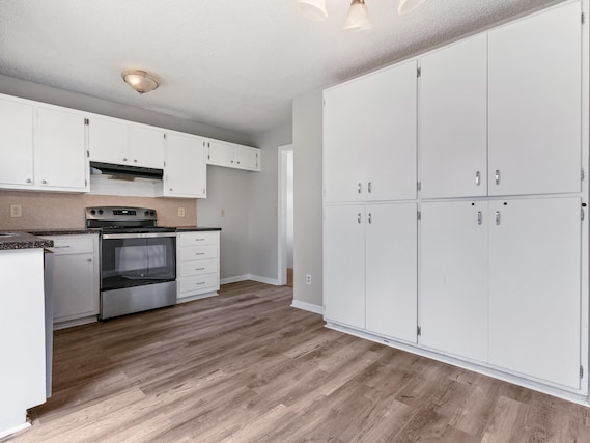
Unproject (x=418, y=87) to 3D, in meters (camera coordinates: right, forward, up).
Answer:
(0.98, 2.30, 1.06)

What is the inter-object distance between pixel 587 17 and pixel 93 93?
4488mm

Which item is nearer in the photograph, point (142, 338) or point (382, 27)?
point (382, 27)

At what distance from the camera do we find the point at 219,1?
6.68 ft

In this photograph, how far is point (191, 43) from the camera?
2.52 metres

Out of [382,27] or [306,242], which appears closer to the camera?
[382,27]

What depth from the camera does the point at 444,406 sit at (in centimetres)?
169

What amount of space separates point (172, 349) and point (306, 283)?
157cm

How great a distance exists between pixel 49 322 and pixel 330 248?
2.15 m

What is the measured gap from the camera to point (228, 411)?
1690 mm

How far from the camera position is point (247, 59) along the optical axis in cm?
278

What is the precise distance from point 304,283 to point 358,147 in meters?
1.72

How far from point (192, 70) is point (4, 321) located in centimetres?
250

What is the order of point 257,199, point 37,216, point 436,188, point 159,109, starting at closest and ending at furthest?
point 436,188, point 37,216, point 159,109, point 257,199

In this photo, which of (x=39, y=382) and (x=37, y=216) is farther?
(x=37, y=216)

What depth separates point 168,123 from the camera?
172 inches

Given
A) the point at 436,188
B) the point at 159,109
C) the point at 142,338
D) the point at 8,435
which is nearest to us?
the point at 8,435

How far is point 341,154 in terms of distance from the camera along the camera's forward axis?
2855 mm

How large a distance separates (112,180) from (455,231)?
389cm

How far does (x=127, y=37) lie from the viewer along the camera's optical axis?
8.10ft

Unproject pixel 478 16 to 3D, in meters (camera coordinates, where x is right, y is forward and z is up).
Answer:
(1.36, 2.12, 1.51)

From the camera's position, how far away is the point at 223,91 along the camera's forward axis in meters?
3.49

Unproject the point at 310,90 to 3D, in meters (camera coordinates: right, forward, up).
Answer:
(0.19, 3.46, 1.53)
